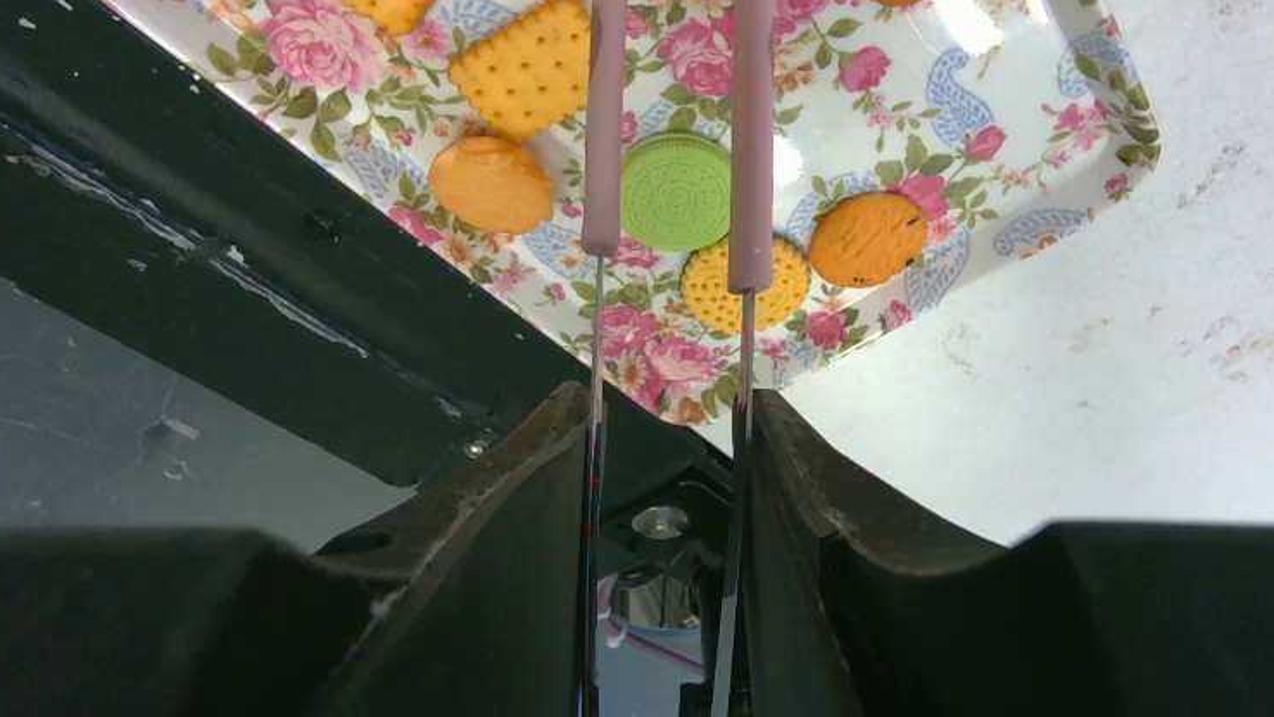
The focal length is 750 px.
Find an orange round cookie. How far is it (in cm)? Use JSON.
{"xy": [867, 242], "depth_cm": 27.2}
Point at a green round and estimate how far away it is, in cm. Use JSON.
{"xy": [679, 164], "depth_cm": 24.7}
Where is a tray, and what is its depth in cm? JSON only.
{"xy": [964, 99], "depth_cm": 24.4}
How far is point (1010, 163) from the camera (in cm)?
26.1
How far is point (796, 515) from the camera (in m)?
0.081
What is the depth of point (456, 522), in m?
0.075
